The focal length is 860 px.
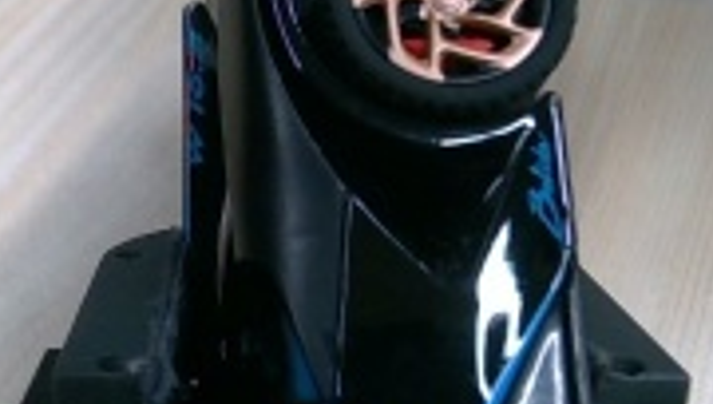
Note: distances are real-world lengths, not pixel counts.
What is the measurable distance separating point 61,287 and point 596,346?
0.352 feet

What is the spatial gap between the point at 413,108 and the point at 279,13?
16mm

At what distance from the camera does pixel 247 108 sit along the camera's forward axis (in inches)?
3.17

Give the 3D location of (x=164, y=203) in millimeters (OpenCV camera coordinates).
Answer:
(-39, 0, 170)

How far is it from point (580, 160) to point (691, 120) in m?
0.032

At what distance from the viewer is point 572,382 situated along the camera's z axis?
0.075 m

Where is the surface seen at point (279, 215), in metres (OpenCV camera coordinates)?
(-0.007, 0.001, 0.078)

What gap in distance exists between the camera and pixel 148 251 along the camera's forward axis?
0.096m

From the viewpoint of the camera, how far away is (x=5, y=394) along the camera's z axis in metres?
0.143

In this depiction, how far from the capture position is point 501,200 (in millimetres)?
77

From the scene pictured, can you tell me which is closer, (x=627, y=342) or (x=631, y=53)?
(x=627, y=342)

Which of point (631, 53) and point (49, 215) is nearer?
point (49, 215)

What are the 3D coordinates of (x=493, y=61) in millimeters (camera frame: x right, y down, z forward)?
(12, -12, 78)

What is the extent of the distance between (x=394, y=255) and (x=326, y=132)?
13 millimetres

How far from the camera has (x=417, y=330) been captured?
0.074m

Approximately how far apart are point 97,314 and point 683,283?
0.447 feet

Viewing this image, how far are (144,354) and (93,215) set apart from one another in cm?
9.8

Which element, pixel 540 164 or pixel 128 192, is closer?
pixel 540 164

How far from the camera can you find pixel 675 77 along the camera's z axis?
0.710 ft

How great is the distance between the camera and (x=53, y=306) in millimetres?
153

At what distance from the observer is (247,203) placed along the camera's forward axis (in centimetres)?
8.0

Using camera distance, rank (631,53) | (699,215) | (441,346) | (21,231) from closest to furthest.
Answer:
(441,346) → (21,231) → (699,215) → (631,53)

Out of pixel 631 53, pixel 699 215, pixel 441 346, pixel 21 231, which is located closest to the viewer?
pixel 441 346
